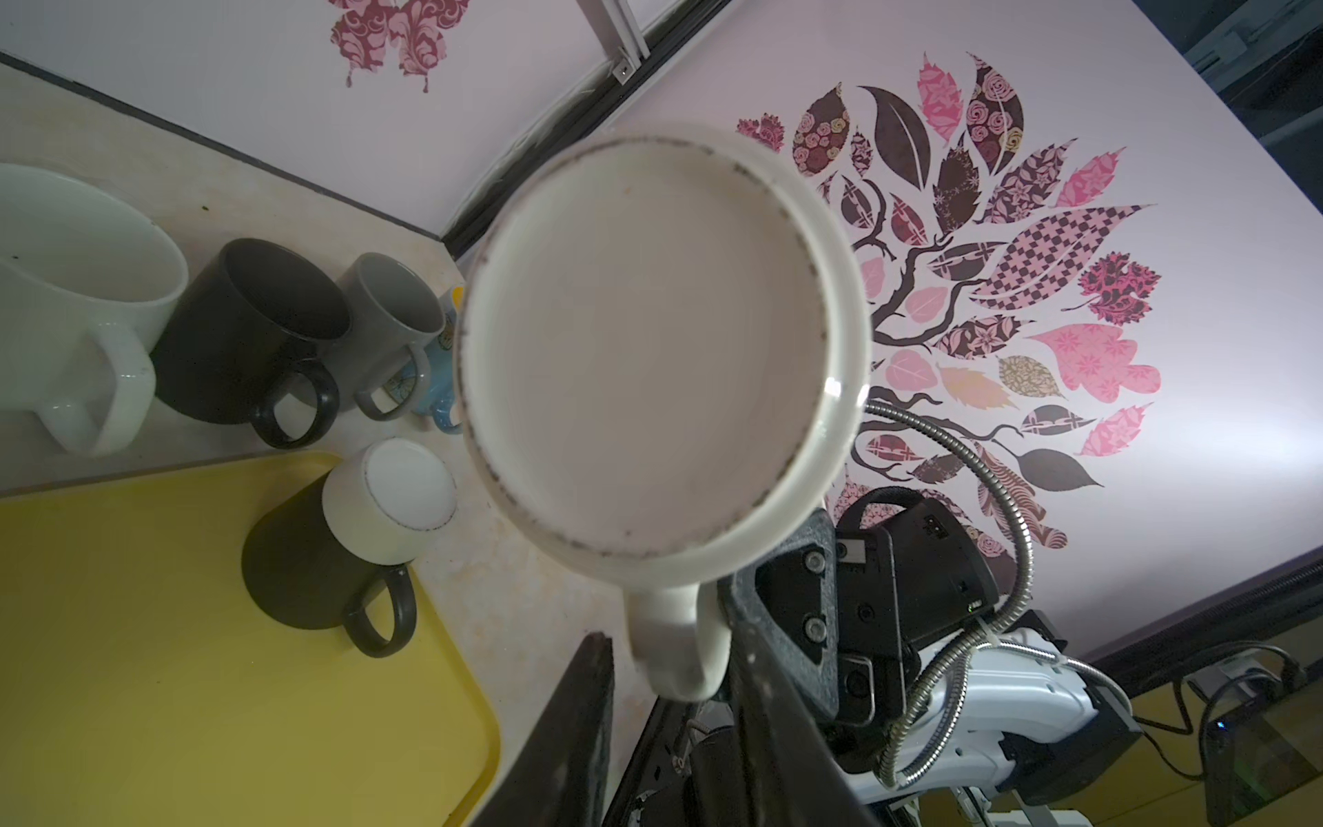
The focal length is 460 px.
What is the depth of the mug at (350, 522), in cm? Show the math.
Actual size ≈ 12.2 cm
Endpoints: (315, 628), (378, 442)
Apparent size = √((378 − 315)² + (628 − 442)²) = 196 px
Depth = focal length × actual size / apparent size = 460 × 12.2 / 196 = 28.6 cm
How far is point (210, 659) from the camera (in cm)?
25.2
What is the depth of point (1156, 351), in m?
0.587
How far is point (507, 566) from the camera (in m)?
0.482
